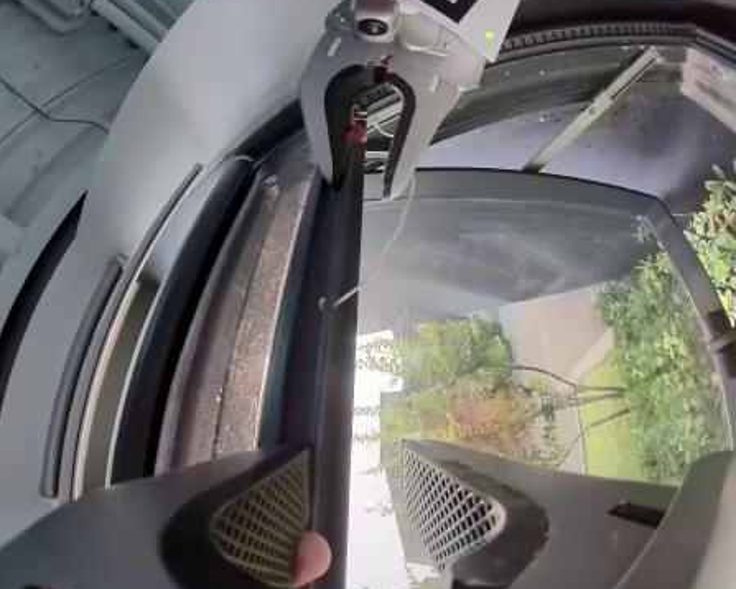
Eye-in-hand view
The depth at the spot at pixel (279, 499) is 7.0 cm.
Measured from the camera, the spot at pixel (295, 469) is 8.5 cm away.
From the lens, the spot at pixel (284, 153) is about 35.9 cm away.
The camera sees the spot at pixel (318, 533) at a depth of 8.5 cm.
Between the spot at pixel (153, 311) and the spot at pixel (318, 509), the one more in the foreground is the spot at pixel (318, 509).
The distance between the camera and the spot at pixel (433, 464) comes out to 8.1 cm.
